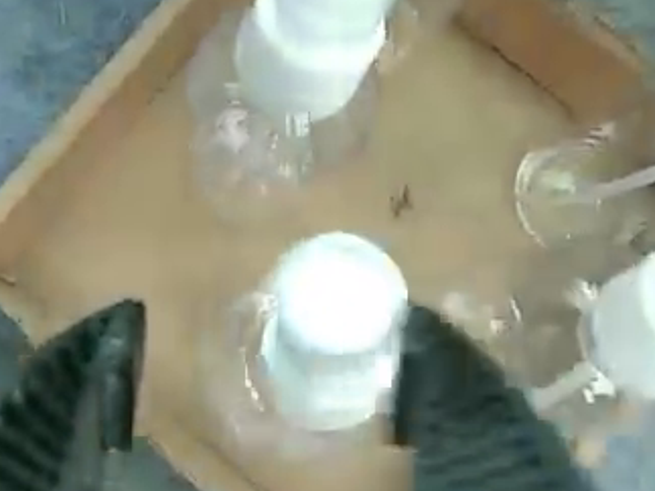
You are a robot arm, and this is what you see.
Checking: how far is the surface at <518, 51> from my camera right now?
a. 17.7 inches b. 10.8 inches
b.
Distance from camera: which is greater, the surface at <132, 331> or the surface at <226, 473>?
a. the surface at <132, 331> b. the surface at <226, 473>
b.
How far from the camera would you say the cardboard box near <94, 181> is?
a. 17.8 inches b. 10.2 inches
b.
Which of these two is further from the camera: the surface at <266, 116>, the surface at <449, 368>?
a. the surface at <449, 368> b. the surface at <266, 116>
b.
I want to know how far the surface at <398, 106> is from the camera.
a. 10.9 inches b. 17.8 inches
a.
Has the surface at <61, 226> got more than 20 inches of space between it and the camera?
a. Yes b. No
b.
